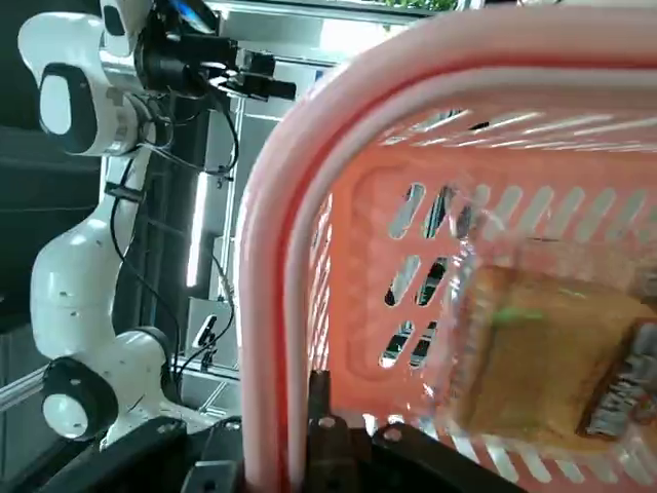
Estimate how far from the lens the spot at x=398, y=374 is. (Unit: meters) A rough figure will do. 0.25 meters
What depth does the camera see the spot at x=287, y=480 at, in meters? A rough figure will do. 0.09 meters
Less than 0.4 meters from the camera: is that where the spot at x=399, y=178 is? Yes
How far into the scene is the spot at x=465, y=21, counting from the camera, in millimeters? 70 millimeters
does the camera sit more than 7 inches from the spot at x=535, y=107 No
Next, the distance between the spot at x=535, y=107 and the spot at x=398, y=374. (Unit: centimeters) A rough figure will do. 20 centimeters
